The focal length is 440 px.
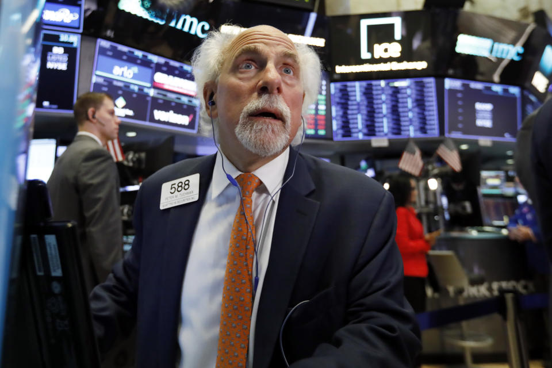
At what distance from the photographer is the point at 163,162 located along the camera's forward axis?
3279 mm

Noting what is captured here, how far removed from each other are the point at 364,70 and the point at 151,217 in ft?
12.4

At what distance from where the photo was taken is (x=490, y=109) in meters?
4.88

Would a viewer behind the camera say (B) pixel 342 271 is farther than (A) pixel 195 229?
No

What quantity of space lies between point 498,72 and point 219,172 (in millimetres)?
4563

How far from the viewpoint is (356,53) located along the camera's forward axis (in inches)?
181

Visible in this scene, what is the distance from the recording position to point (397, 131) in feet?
15.5

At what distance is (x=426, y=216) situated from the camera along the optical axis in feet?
15.4

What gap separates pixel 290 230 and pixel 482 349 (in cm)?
402

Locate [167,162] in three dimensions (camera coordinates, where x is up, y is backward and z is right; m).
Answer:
(0.16, -3.29, -0.82)

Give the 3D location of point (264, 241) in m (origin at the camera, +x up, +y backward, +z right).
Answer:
(-0.16, -1.20, -0.03)

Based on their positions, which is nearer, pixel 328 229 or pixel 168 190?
pixel 328 229

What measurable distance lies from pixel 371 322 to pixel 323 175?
0.47 m

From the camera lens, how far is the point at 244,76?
1376mm

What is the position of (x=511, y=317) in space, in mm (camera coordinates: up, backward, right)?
(-674, -2217, 1192)

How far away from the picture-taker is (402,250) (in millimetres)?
3625

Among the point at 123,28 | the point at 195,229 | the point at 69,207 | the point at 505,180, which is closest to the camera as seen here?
the point at 195,229

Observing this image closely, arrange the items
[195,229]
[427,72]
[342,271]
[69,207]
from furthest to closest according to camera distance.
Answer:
1. [427,72]
2. [69,207]
3. [195,229]
4. [342,271]

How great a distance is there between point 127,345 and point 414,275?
7.71ft

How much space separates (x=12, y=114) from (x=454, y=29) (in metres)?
5.00

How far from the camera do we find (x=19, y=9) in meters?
0.37

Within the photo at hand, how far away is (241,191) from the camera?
1.25 metres

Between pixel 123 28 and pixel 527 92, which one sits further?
pixel 527 92
